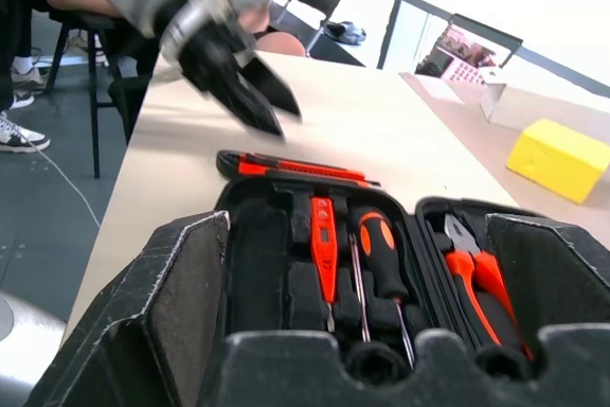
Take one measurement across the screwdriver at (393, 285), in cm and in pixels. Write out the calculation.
Physical size ≈ 1.8 cm
Edges: (377, 289), (403, 283)
Size in the image = √((403 − 377)² + (289 − 283)²) = 27 px
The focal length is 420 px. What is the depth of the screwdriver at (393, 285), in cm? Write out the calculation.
Distance from the camera = focal length × physical size ÷ size in the image = 420 × 1.8 ÷ 27 = 28.0 cm
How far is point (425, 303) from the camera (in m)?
0.258
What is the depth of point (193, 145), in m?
0.395
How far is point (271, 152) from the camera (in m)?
0.416
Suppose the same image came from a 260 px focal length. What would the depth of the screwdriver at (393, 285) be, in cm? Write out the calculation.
Distance from the camera = focal length × physical size ÷ size in the image = 260 × 1.8 ÷ 27 = 17.3 cm
